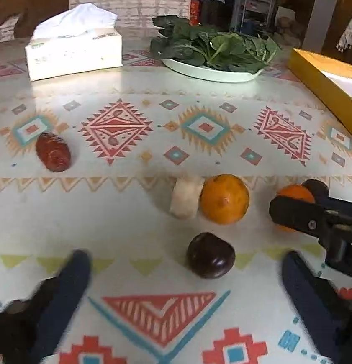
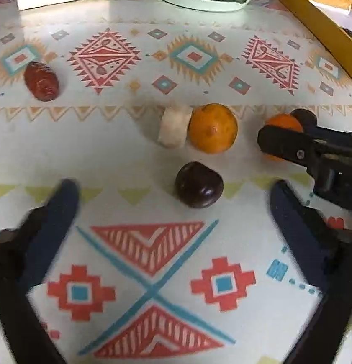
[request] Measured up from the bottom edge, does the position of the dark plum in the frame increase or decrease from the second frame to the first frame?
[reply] Decrease
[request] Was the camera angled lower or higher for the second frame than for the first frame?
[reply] Lower
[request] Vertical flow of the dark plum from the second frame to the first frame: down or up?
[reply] Down
